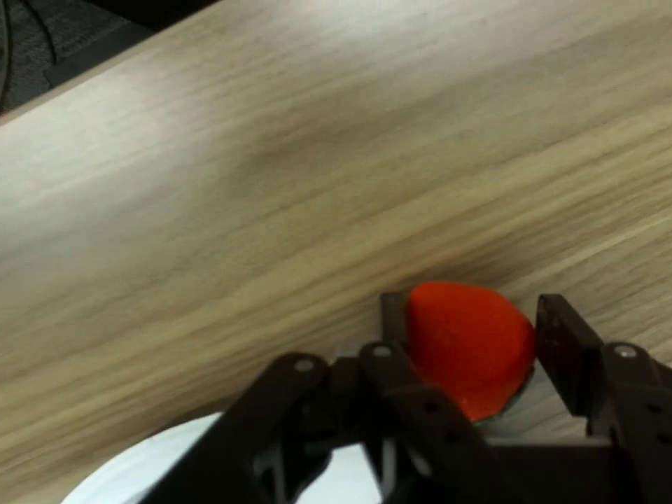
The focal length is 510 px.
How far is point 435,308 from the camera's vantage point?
158mm

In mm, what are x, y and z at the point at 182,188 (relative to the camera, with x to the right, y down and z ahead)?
(-51, -21, 177)

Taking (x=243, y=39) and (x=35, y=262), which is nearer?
(x=243, y=39)

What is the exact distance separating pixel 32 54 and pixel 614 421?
1.391 metres

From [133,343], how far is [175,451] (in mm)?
41

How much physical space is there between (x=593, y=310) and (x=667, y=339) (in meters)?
0.034

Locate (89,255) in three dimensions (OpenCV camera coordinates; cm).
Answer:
(-8.3, 0.1, 18.4)

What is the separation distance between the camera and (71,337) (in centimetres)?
19.2

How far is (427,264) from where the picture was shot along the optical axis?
0.183 meters

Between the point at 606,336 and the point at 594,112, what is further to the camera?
the point at 606,336

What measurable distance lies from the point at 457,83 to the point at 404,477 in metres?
0.125

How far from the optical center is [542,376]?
0.637 ft

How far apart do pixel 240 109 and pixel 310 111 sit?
0.022 m

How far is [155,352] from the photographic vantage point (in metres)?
0.193

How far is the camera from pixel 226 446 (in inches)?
3.67

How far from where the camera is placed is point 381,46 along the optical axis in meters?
0.164

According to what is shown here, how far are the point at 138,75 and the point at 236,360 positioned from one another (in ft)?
0.335

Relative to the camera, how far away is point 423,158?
0.566 ft

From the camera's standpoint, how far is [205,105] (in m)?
0.169

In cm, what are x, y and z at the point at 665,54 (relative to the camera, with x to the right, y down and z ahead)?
(10.9, -6.6, 16.2)
